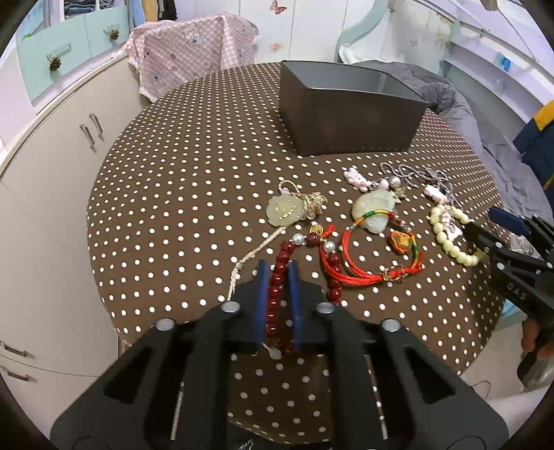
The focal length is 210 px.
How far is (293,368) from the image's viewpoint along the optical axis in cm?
9.2

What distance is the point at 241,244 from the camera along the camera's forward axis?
0.446 ft

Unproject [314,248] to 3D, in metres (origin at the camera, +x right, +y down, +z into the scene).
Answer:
(0.024, 0.022, 0.137)

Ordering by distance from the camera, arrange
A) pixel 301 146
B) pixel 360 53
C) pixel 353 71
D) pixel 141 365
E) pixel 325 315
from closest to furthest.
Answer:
pixel 141 365 < pixel 325 315 < pixel 301 146 < pixel 353 71 < pixel 360 53

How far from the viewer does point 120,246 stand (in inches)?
5.00

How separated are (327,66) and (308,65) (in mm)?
23

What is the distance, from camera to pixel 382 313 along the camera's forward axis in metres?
0.110

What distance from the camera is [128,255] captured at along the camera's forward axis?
124mm

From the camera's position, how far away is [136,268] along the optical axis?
119 mm

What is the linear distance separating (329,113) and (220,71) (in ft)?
1.047

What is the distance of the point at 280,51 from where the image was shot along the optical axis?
1290 mm

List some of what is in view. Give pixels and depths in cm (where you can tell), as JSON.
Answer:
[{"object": "dark red bead bracelet", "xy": [277, 287]}, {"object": "dotted brown table", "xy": [173, 194], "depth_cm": 15.8}, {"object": "red cord bracelet", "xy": [374, 263]}]

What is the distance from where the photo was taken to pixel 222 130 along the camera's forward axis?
21.3 cm

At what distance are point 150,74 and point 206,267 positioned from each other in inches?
42.71

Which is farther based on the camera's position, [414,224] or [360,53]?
[360,53]

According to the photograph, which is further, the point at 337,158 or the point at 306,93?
the point at 337,158

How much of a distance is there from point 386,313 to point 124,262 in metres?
0.179

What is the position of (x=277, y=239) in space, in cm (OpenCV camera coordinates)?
(-0.1, 1.6, 14.0)
